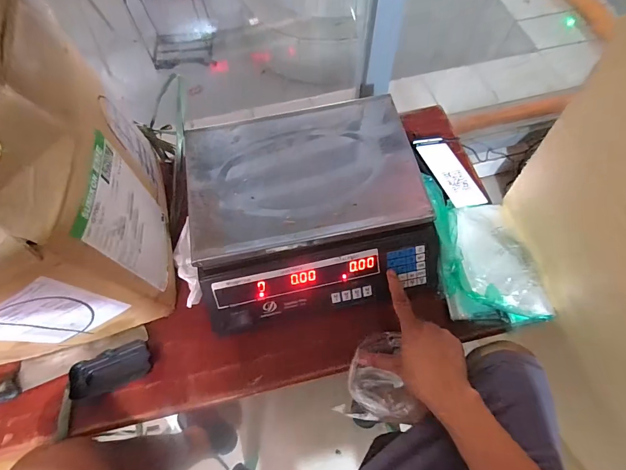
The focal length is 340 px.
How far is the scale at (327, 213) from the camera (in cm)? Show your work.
Edge pixels: (190, 260), (433, 213)
Physical span ≈ 38.3 cm
Span in pixels = sqrt((433 - 190)^2 + (260 - 213)^2) = 248 px
Distance = focal length * physical span / span in pixels = 340 * 38.3 / 248 = 52.5 cm
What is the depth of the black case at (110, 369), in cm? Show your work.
Edge pixels: (69, 388), (151, 353)
Physical span ≈ 13.0 cm
Span in pixels = sqrt((151 - 69)^2 + (388 - 353)^2) = 89 px
Distance = focal length * physical span / span in pixels = 340 * 13.0 / 89 = 49.7 cm
